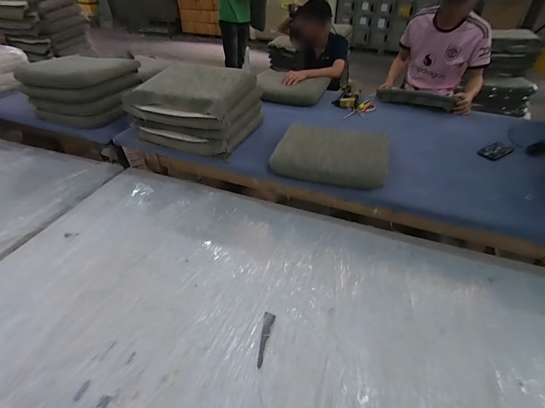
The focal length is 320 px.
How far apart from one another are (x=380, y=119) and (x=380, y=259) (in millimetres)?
891

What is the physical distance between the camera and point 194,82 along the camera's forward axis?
1352 mm

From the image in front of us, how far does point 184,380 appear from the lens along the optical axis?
79.9 centimetres

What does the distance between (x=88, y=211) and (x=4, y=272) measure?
13.33 inches

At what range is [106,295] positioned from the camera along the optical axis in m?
0.989

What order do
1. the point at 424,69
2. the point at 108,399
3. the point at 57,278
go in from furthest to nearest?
the point at 424,69 > the point at 57,278 > the point at 108,399

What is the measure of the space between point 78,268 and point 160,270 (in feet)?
0.893

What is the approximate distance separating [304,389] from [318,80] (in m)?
1.578

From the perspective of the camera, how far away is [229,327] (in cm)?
91.5

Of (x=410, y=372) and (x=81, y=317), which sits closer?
(x=410, y=372)

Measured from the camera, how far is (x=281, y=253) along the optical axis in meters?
1.113

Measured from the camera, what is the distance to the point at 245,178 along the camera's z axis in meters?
1.369

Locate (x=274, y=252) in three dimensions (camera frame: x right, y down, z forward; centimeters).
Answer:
(0.8, 16.8, 111.8)

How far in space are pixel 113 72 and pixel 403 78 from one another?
1.745 metres

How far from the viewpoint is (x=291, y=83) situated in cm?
187.8

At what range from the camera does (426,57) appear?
6.272ft

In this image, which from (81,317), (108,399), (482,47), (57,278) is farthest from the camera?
(482,47)

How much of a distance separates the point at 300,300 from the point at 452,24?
1.736 m

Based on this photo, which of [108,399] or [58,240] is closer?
[108,399]

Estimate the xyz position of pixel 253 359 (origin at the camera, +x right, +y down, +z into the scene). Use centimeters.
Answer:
(-5.0, 40.2, 83.4)

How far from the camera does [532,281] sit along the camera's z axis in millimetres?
1018

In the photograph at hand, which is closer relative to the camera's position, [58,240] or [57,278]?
[57,278]

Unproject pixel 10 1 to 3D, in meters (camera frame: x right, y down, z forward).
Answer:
(-1.621, -1.255, 1.994)
